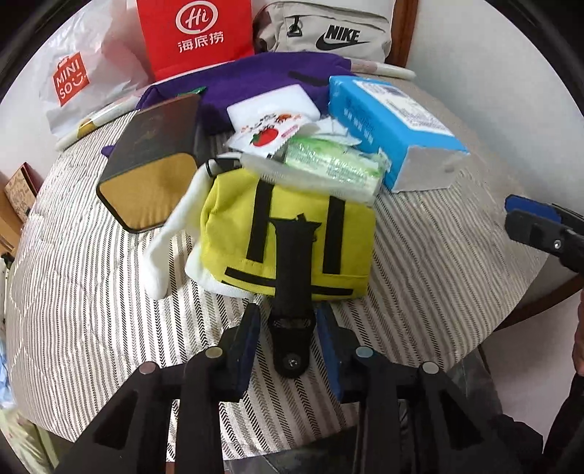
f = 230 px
* **more distant: pixel 304,179 or pixel 336,108:** pixel 336,108
* **depth offset pixel 246,64 relative to pixel 409,159:** 15 centimetres
* **pixel 466,249 depth value:** 16 centimetres
* **pixel 171,288 depth value:** 14 centimetres
* **spatial distance pixel 336,108 to pixel 171,288:** 25 centimetres
* **pixel 382,221 distance from lens:** 17 centimetres
